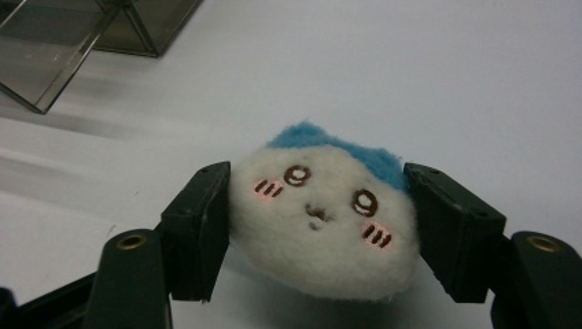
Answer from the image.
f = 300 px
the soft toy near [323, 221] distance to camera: 0.075 m
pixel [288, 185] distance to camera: 0.078 m
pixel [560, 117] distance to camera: 0.146 m
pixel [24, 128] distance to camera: 0.169 m
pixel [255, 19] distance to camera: 0.206 m
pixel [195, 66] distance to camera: 0.185 m
